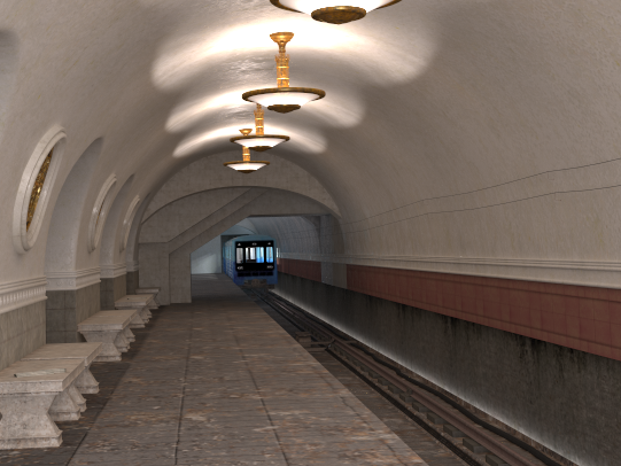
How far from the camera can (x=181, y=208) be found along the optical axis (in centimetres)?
2712

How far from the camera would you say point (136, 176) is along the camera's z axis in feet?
61.4

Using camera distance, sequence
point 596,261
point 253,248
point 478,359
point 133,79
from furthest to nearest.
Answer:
point 253,248
point 478,359
point 133,79
point 596,261

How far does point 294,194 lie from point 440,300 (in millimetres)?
11006

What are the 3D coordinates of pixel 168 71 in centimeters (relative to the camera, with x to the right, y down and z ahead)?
(-172, -194, 1212)

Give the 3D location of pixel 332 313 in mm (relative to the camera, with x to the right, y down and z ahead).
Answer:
(661, 2470, 31600)

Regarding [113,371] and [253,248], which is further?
[253,248]

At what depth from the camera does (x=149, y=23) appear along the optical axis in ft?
30.4

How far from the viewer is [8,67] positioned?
686 cm

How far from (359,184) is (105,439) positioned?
14.2m

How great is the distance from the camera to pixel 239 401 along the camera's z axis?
9855mm

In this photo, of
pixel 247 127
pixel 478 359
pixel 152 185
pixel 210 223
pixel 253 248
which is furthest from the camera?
pixel 253 248

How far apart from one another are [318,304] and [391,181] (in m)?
16.9

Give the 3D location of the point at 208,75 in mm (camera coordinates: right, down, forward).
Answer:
(-1407, -2173, 13869)

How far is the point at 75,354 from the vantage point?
31.7ft

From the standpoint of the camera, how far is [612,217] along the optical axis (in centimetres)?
966

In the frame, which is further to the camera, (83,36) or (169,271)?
(169,271)

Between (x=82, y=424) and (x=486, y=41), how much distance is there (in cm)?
522

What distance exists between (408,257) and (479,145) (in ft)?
22.0

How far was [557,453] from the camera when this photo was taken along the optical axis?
463 inches

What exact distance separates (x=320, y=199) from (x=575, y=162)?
16641mm

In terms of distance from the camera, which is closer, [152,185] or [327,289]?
[152,185]

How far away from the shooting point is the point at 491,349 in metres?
14.4
